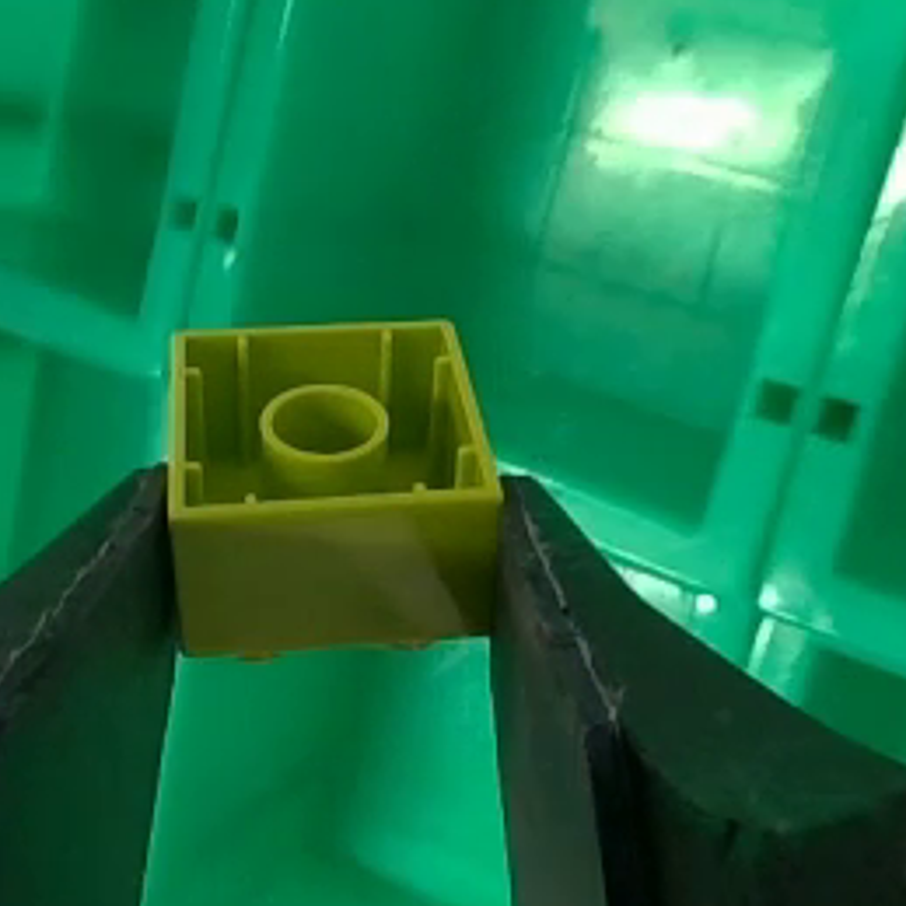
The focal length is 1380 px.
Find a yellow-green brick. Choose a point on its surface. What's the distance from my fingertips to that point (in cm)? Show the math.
Where the fingertips would meet: at (334, 508), depth ≈ 14.9 cm
Yellow-green brick: at (337, 498), depth ≈ 14.3 cm
Forward = object depth − fingertip depth = 14.3 − 14.9 = -0.6 cm
Right of the fingertips ≈ 0.1 cm
Down from the fingertips ≈ -0.2 cm
Distance = √(forward² + right² + down²) = √((-0.6)² + 0.1² + (-0.2)²) = 0.6 cm
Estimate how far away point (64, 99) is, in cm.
38.2
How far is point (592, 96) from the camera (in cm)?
31.3
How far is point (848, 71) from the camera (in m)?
0.213
